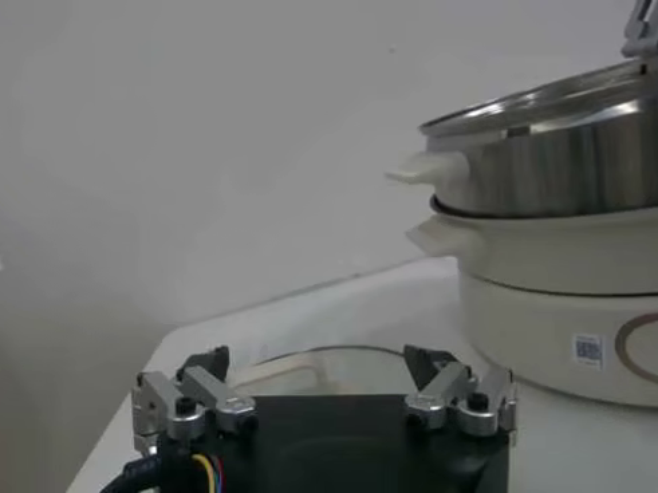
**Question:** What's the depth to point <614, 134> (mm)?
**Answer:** 261 millimeters.

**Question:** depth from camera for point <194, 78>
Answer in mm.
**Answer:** 630 millimeters.

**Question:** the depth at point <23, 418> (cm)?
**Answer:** 72.9 centimeters.

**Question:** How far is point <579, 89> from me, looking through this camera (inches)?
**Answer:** 19.4 inches.

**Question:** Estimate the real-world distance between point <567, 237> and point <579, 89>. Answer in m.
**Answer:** 0.280 meters.

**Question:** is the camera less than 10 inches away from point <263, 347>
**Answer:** No.

